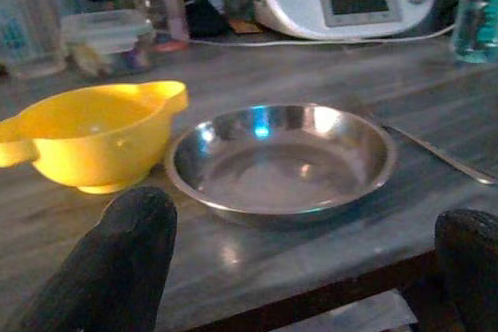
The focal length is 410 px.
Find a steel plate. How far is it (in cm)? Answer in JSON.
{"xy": [282, 160], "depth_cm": 32.1}
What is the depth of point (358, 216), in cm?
26.6
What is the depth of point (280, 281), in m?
0.227
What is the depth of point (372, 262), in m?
0.240
